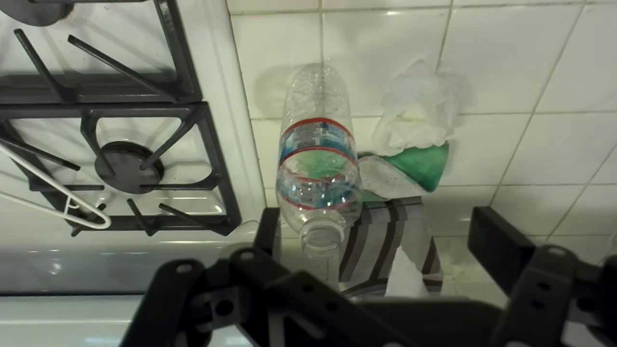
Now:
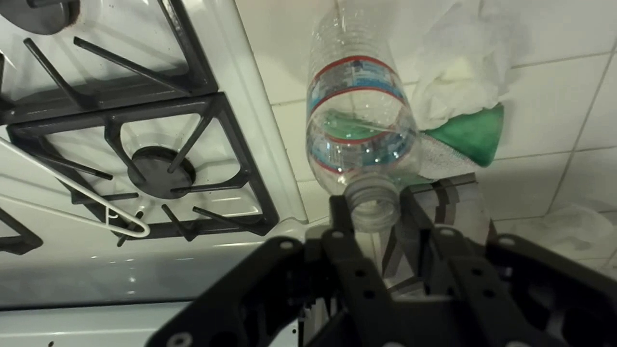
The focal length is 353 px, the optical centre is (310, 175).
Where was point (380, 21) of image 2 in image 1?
[356, 62]
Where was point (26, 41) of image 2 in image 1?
[16, 31]
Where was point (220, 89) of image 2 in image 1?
[203, 99]
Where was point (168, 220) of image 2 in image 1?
[131, 213]
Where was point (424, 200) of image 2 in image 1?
[378, 215]
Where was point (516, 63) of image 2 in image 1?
[462, 111]
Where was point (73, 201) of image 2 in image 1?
[31, 188]
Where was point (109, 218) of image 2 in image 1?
[69, 207]
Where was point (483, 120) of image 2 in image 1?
[431, 154]
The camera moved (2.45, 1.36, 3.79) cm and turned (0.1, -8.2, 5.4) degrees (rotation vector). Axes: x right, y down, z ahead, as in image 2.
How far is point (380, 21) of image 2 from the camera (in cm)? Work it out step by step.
In image 1: (356, 62)
Lens distortion: small
Corrected for the turn = (356, 62) rotated by (-0.1, 8.2, -5.4) degrees = (397, 53)
Shift in y = 53 − 21 = 32 px
Pixels from centre = 53 − 175 = -122 px
Depth = (focal length × move down − pixels from centre × move ahead) ÷ shift = (353 × 1.36 − (-122) × 3.79) ÷ 32 = (480.08 − (-462.38)) ÷ 32 = 942.46 ÷ 32 = 29.5 cm
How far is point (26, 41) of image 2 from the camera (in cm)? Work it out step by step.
In image 1: (16, 31)
Lens distortion: small
Corrected for the turn = (16, 31) rotated by (-0.1, 8.2, -5.4) degrees = (83, 69)
Shift in x = 83 − 26 = 57 px
Pixels from centre = 83 − 310 = -227 px
Depth = (focal length × move right − pixels from centre × move ahead) ÷ shift = (353 × 2.45 − (-227) × 3.79) ÷ 57 = (864.85 − (-860.33)) ÷ 57 = 1725.18 ÷ 57 = 30.3 cm
